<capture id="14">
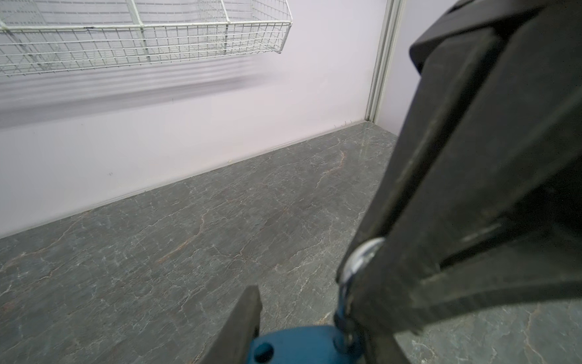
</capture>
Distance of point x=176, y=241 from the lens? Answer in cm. 41.3 cm
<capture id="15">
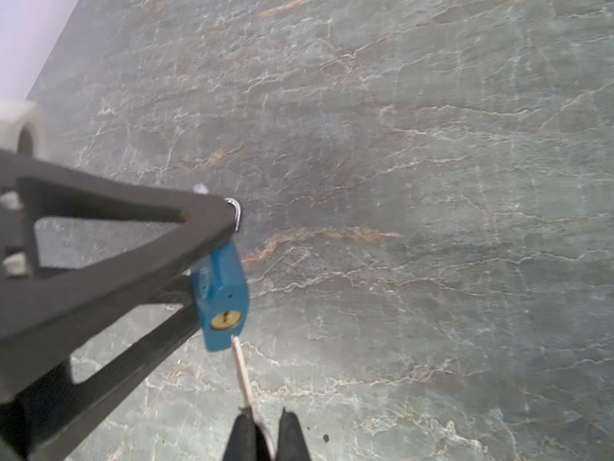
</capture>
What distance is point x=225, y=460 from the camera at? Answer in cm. 7.5 cm
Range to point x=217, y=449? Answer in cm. 24.6 cm
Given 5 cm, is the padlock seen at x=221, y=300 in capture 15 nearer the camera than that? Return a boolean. false
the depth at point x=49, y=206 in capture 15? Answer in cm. 10.0 cm
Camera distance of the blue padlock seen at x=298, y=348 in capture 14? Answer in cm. 7.2 cm
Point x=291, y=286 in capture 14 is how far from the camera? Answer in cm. 34.8 cm
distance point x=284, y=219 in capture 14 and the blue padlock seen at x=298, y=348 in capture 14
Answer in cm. 37.7 cm
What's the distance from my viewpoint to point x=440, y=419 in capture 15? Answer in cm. 21.7 cm
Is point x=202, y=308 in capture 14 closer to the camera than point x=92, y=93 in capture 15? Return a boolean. true
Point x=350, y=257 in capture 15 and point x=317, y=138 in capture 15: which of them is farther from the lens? point x=317, y=138 in capture 15
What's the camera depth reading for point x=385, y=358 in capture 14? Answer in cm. 6.1 cm
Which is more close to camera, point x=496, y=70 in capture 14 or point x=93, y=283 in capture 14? point x=496, y=70 in capture 14
